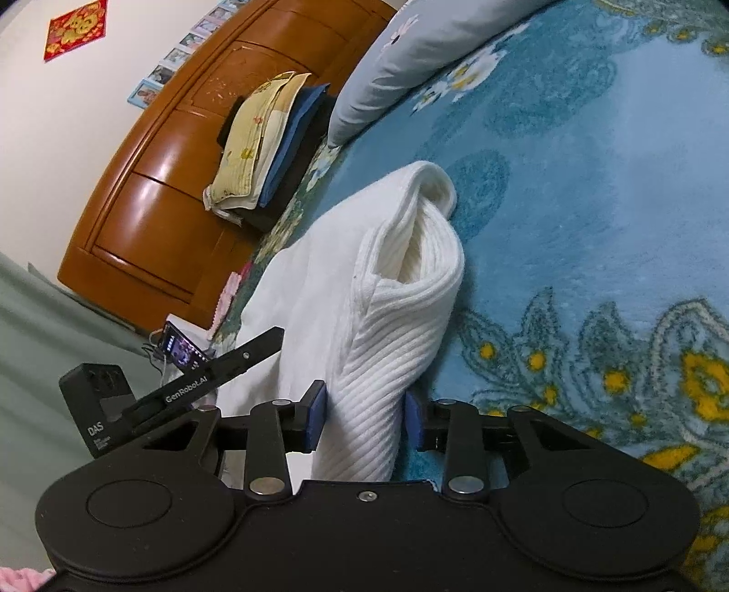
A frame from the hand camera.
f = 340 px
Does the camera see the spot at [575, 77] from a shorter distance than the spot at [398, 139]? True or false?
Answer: True.
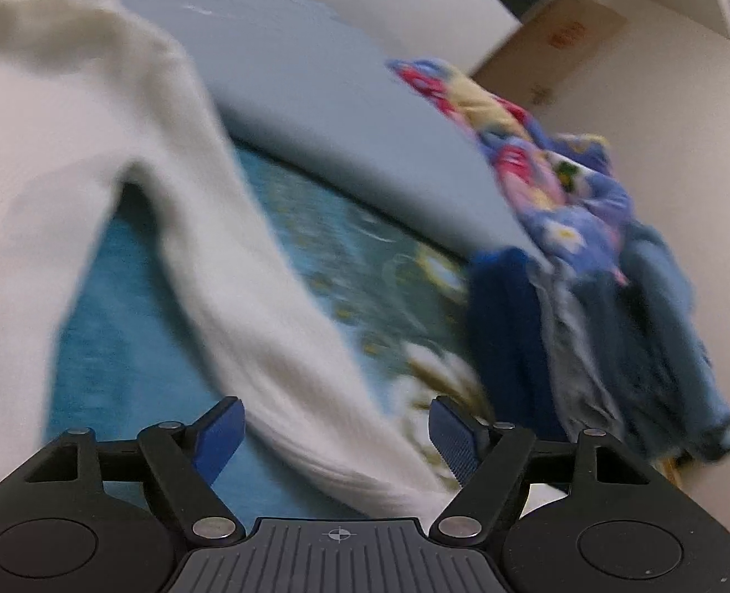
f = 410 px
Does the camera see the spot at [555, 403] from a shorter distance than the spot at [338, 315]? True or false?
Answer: False.
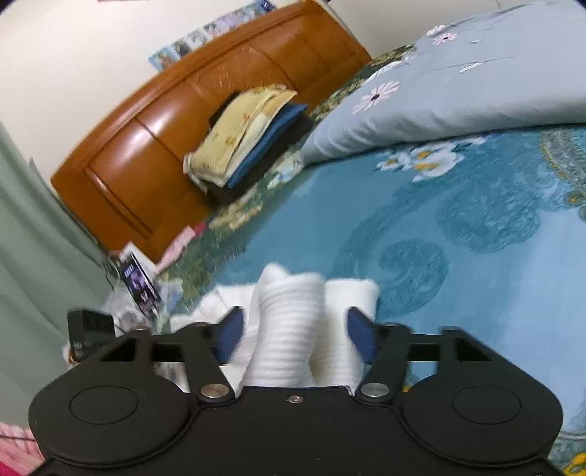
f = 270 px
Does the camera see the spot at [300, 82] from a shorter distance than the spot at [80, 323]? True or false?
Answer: False.
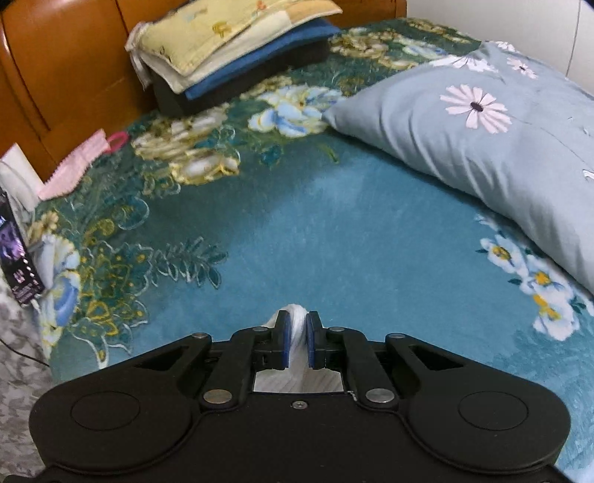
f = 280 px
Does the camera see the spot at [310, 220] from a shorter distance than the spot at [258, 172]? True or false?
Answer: True.
